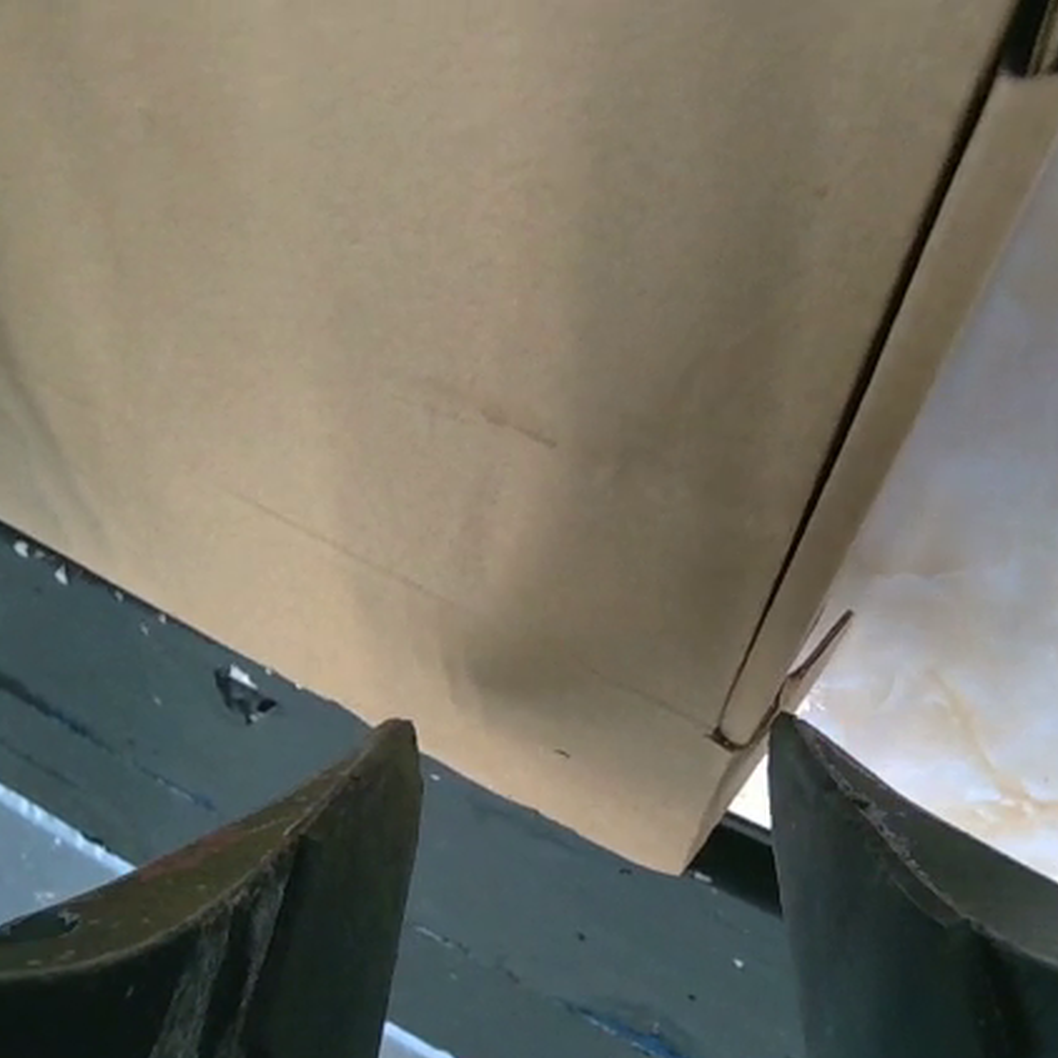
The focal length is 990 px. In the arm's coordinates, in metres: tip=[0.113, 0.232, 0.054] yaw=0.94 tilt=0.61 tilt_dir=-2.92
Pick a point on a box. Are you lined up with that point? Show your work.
Box: pixel (472, 349)
Going straight down, the gripper lands at: (594, 735)
Offset right in the picture ≈ -0.008 m
Offset up in the picture ≈ 0.060 m
Picture right, in the arm's axes = (cos(yaw), sin(yaw)) = (cos(0.94), sin(0.94)) = (0.590, 0.808)
Picture up, in the arm's axes = (-sin(yaw), cos(yaw)) = (-0.808, 0.590)
Move = offset right · picture right + offset up · picture up = -0.008 · (0.590, 0.808) + 0.060 · (-0.808, 0.590) = (-0.053, 0.029) m
Target = tip + move = (0.113, 0.232) + (-0.053, 0.029) = (0.060, 0.261) m
Length of the move = √((-0.053)² + 0.029²) = 0.060 m
Lined up (within 0.02 m)? 0.060 ≥ 0.02, so no
